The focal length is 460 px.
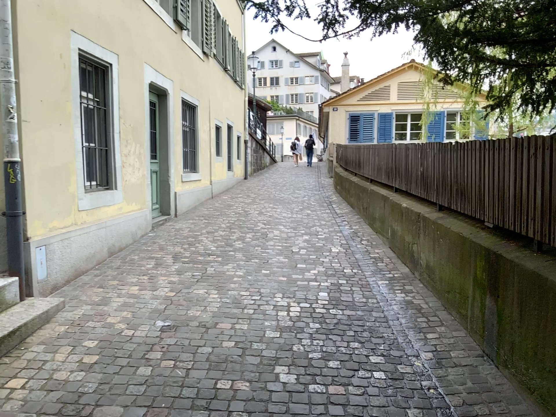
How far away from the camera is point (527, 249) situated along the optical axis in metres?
2.63

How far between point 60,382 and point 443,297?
296 centimetres

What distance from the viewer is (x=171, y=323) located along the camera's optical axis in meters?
3.47

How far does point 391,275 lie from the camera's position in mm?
4852

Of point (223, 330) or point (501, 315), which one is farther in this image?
point (223, 330)

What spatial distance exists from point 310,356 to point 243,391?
0.61 m

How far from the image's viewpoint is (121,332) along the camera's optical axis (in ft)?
10.8

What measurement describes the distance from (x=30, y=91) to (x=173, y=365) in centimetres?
247

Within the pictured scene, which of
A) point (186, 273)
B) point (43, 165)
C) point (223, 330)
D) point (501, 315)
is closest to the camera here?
point (501, 315)

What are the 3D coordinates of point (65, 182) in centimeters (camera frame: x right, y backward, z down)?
(-193, -430, -24)

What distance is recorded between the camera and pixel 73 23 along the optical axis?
4.49 metres

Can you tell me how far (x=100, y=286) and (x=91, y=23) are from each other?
282 centimetres

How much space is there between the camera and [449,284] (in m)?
3.72

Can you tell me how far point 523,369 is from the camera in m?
2.53

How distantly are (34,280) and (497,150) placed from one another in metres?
3.61

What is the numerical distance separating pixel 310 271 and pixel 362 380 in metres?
2.22

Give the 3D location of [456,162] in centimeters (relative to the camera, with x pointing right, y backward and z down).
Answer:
(149, -378, -37)

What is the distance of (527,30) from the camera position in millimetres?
2898

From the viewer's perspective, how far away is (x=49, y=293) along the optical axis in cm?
393

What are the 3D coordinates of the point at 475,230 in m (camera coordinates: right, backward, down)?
(1.46, -3.33, 0.15)

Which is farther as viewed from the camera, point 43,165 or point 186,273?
point 186,273

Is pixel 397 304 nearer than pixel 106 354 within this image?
No

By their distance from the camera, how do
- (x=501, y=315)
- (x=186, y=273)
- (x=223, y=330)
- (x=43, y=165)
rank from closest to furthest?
(x=501, y=315)
(x=223, y=330)
(x=43, y=165)
(x=186, y=273)
